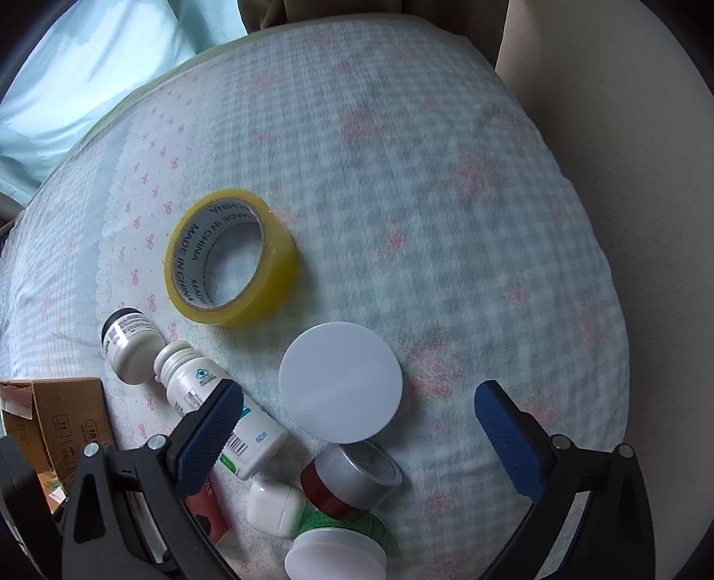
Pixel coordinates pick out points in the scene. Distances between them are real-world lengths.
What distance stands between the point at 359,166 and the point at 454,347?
160 mm

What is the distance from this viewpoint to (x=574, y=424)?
0.165 metres

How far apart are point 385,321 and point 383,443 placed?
8.8 cm

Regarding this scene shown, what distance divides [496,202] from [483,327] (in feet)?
0.346

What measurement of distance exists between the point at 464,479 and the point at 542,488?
146 millimetres

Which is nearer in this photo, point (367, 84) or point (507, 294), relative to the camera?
point (507, 294)

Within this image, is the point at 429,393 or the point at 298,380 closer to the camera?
the point at 298,380

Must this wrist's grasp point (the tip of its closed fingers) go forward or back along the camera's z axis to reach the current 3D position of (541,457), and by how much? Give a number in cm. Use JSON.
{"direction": "back", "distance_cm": 7.1}

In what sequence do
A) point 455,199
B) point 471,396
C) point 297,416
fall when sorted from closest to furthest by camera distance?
1. point 297,416
2. point 471,396
3. point 455,199

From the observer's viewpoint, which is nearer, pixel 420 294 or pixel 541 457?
pixel 541 457

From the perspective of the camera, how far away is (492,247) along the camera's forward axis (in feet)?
0.625

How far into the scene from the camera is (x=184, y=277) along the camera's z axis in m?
0.183

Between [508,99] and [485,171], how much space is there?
0.496 ft

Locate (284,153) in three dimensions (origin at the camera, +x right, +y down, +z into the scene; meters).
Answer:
(-0.066, -0.136, 0.213)

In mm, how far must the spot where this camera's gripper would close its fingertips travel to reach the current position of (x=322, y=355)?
39

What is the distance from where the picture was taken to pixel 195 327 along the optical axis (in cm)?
20.0

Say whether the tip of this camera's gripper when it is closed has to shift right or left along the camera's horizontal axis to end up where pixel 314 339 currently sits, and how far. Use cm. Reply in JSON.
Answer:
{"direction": "left", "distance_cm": 2.7}

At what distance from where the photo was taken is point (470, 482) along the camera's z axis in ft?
0.547

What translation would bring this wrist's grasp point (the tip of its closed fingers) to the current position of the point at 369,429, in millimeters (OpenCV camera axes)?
(6, 38, 22)

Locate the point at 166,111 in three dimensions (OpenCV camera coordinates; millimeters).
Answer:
(-270, -274, 240)

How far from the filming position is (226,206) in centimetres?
17.8

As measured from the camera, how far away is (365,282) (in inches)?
7.57

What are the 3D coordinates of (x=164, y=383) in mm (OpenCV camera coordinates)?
(-147, 60, 164)

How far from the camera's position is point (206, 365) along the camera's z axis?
179 mm

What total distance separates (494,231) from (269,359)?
0.199 meters

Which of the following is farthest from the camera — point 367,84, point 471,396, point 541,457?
point 367,84

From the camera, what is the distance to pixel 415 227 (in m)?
0.195
